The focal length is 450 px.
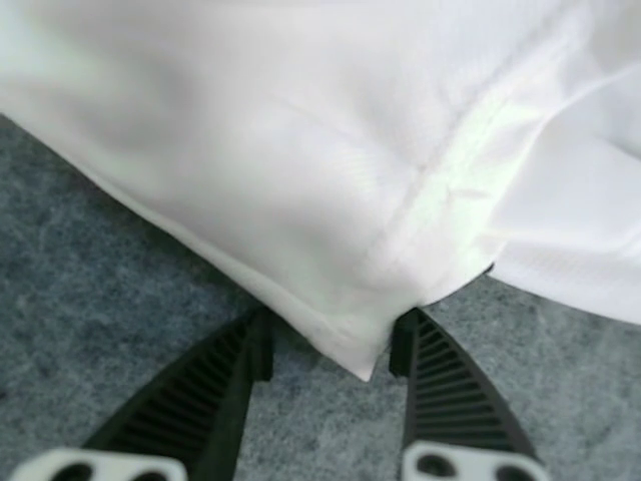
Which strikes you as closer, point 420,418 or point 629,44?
point 420,418

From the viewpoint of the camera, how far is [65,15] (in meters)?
0.12

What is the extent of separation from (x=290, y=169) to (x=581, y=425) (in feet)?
0.35

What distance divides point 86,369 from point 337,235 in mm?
74

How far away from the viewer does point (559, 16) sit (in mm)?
125

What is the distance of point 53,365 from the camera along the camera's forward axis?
0.12m

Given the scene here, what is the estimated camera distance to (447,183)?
0.398ft

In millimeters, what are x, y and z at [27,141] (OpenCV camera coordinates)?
(-76, -25, 121)

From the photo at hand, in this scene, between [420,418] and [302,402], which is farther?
[302,402]

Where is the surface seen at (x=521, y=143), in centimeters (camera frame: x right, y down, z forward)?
(5.6, -2.5, 12.3)

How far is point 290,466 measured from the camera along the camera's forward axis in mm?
121

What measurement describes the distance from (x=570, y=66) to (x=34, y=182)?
147 millimetres

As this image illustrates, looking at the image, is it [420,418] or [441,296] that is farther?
[441,296]

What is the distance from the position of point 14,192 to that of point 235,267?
0.200ft

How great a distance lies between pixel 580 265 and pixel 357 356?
0.06m

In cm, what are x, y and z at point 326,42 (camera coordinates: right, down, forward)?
(0.3, -5.2, 12.3)

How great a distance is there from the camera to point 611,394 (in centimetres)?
12.6

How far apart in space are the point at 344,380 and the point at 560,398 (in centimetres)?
6.0

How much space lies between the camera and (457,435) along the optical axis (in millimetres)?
82

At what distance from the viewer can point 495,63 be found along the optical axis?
0.12 meters

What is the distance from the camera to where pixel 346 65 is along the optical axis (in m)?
0.12
